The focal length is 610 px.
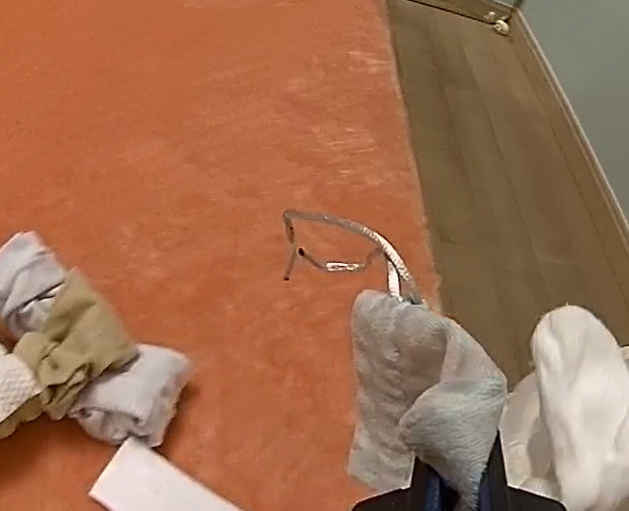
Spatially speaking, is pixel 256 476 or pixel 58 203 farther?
pixel 58 203

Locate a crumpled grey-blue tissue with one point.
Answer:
(418, 390)

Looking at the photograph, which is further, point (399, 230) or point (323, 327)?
point (399, 230)

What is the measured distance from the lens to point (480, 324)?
1118 mm

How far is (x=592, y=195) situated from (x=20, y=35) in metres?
1.380

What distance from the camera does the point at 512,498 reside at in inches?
3.55

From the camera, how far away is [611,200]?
1398 millimetres

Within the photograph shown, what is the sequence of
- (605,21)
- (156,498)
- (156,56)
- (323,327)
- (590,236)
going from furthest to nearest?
(605,21)
(590,236)
(156,56)
(323,327)
(156,498)

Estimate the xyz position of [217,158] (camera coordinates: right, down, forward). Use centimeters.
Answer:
(-8.3, -8.0, 49.8)

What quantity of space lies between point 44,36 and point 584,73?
1509 mm

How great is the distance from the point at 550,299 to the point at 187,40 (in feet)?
3.066

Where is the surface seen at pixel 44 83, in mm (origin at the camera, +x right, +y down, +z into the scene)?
(-258, -157, 508)

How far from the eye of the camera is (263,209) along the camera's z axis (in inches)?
18.73

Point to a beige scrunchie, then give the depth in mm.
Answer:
(79, 341), 320 mm

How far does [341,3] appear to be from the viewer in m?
0.734

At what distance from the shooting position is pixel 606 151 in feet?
4.762

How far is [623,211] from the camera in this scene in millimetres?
1364

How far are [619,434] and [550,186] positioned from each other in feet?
4.761

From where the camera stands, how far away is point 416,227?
0.525 metres
